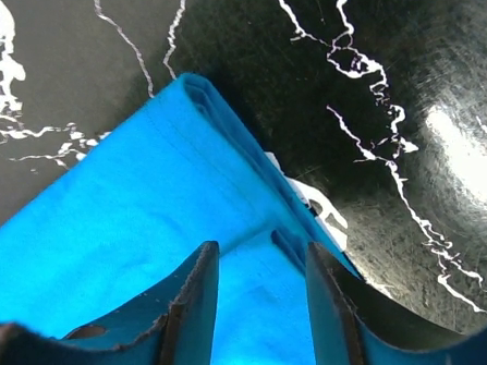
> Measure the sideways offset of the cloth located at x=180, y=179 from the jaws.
31 mm left or so.
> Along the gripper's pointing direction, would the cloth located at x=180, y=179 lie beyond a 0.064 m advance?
no
